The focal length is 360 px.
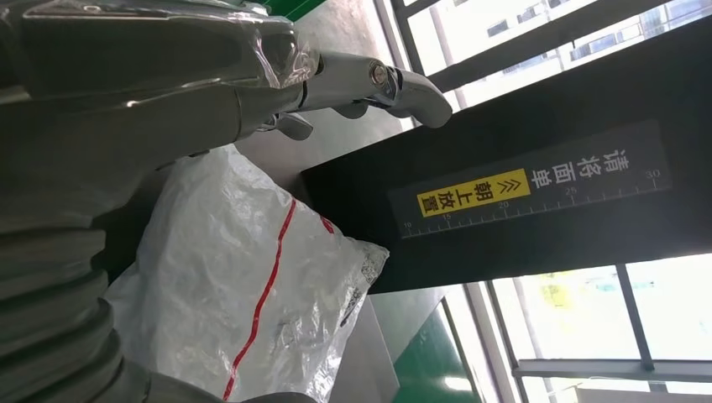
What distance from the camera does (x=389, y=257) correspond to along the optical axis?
326 mm

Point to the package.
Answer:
(253, 286)
